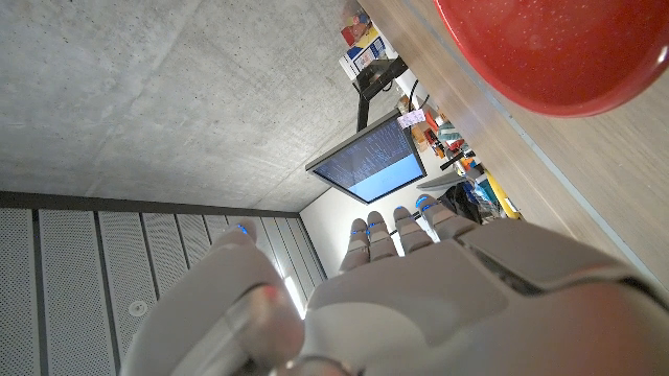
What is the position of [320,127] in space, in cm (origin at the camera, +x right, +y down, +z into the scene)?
(-11.3, -49.1, 172.5)

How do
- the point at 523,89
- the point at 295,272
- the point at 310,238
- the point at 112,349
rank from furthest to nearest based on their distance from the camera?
the point at 310,238 → the point at 295,272 → the point at 112,349 → the point at 523,89

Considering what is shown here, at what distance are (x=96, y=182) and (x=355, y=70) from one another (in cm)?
138.3

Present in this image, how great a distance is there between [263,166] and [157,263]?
866mm

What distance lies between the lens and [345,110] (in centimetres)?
170.4

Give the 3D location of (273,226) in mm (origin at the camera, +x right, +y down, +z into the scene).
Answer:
(-625, 245, 2324)

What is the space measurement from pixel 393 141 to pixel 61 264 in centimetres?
149.9

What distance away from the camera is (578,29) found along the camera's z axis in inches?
5.23

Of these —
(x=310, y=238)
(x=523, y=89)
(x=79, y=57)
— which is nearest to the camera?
(x=523, y=89)

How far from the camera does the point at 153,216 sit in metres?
1.45

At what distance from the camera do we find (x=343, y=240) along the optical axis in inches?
101.71

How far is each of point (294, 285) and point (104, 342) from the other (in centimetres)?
129.7

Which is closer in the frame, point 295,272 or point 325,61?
point 325,61

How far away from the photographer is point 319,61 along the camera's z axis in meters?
1.25

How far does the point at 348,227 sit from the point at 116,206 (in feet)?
6.20

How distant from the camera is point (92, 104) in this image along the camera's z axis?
890mm

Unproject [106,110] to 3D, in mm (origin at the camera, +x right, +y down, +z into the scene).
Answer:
(-922, -331, 930)

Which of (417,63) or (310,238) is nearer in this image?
(417,63)

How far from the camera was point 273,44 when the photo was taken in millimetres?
1058

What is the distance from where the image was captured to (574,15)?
13.3cm

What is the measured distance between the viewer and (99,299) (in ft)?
3.49

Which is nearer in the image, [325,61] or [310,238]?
[325,61]

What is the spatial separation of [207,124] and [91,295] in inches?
35.14
